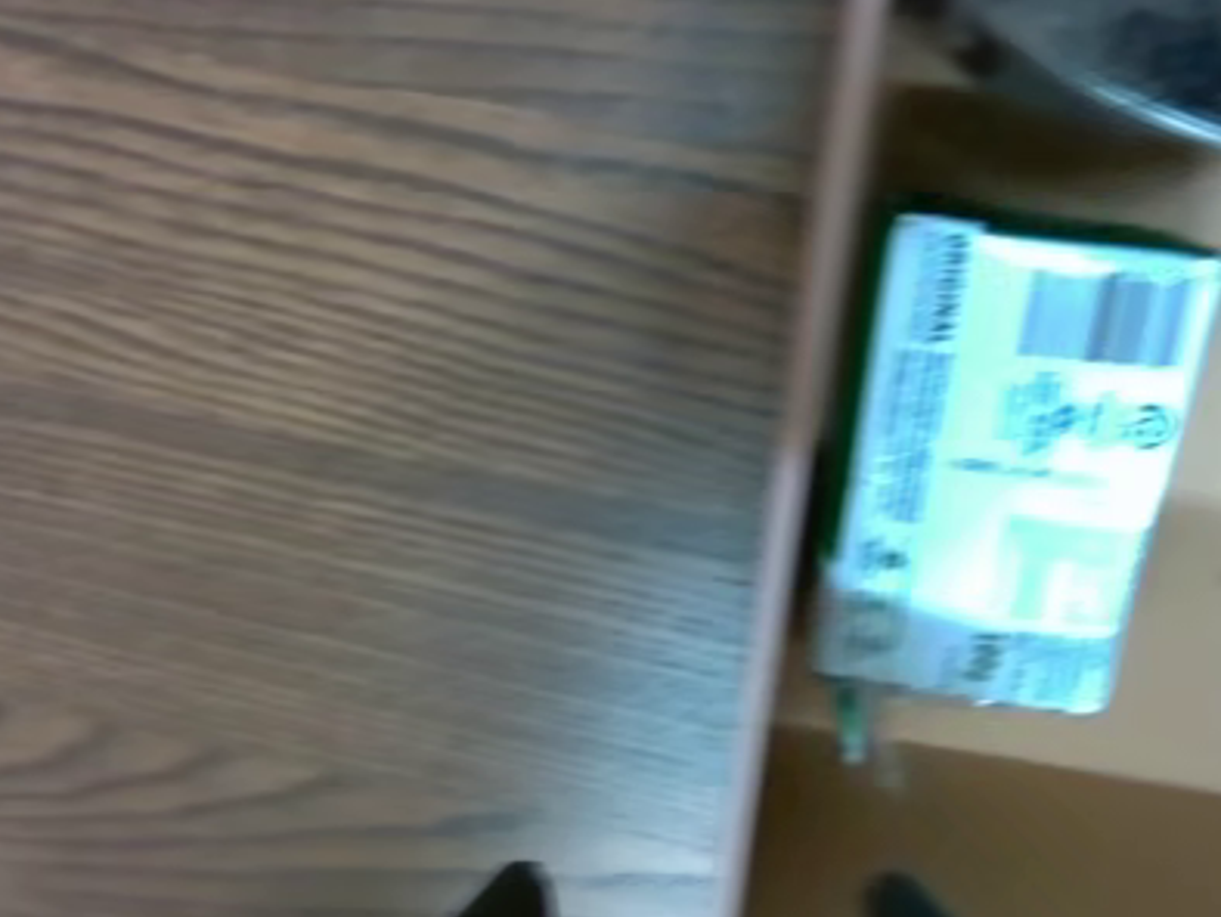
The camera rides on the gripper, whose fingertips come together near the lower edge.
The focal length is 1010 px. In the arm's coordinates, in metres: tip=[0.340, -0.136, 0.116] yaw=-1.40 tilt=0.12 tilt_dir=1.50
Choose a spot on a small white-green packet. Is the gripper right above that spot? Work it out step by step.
Small white-green packet: pixel (1027, 364)
Going straight down, the gripper lands at: (785, 473)
Error right in the image ~ 0.039 m
Error up in the image ~ 0.033 m
Image right, in the arm's axes = (cos(yaw), sin(yaw)) = (cos(-1.40), sin(-1.40)) = (0.170, -0.985)
Image up, in the arm's axes = (-sin(yaw), cos(yaw)) = (0.985, 0.170)
Move = error right * image right + error up * image up = 0.039 * (0.170, -0.985) + 0.033 * (0.985, 0.170) = (0.039, -0.033) m
Target = tip + move = (0.340, -0.136) + (0.039, -0.033) = (0.379, -0.169) m
Distance to move = sqrt(0.039**2 + (-0.033)**2) = 0.051 m
Lined up (within 0.02 m)? 0.051 >= 0.02, so no
